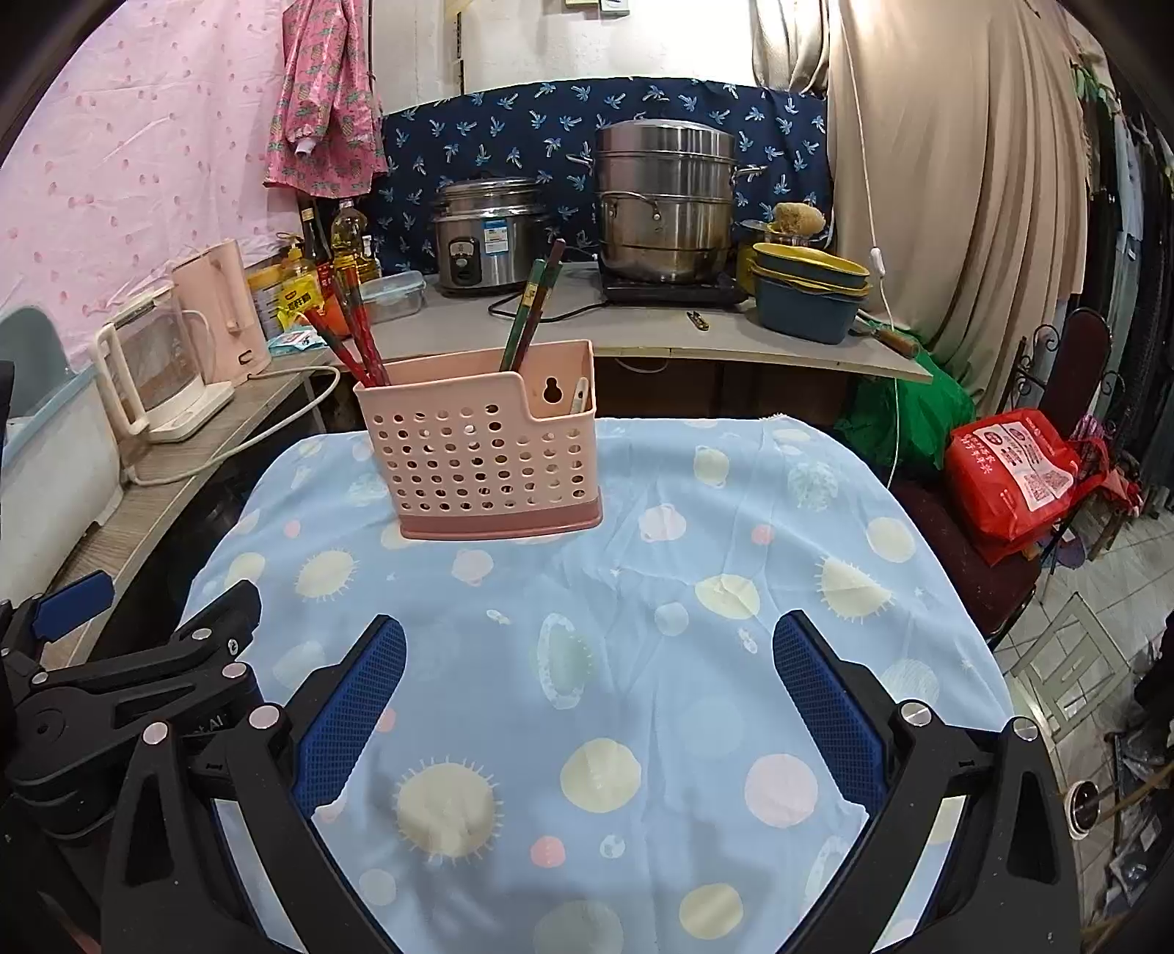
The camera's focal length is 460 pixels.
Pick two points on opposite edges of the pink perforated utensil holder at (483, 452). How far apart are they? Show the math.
Real size: about 15.9 cm
Edges: (471, 351), (490, 538)
Size in pixels = sqrt((490 - 471)^2 + (538 - 351)^2) = 188 px
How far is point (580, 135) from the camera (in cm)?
86.8
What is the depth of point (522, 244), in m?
0.85
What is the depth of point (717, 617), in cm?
29.8
